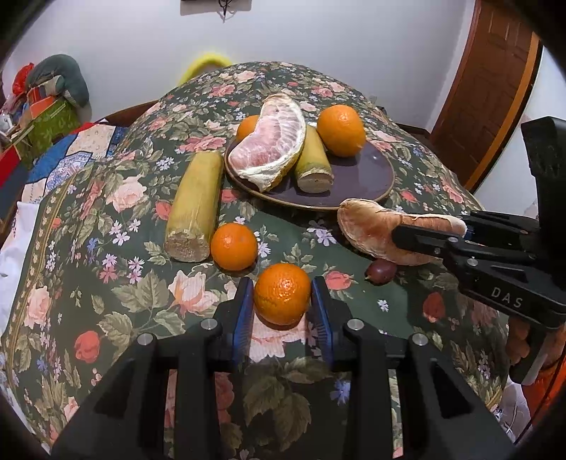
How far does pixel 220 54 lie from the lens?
969 mm

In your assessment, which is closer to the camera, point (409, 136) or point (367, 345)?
point (367, 345)

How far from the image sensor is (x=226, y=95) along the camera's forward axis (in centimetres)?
37.8

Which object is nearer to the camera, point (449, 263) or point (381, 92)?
point (449, 263)

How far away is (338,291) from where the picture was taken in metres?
0.147

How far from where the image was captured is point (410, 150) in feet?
1.046

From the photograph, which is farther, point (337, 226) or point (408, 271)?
point (337, 226)

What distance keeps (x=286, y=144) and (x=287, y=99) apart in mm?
64

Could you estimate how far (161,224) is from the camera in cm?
16.4

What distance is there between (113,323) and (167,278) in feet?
0.176

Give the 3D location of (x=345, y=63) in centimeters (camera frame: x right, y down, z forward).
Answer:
(44.2, -118.3, 118.5)

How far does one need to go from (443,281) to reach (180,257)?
0.733ft

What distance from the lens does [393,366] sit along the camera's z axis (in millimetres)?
62

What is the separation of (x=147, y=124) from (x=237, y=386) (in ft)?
1.674

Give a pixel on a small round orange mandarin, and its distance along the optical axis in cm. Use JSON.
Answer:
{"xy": [282, 294], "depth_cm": 10.9}

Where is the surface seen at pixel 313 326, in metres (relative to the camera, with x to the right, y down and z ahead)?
(0.019, 0.063, 0.129)

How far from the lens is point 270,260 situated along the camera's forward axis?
0.533 feet

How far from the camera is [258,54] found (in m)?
1.037
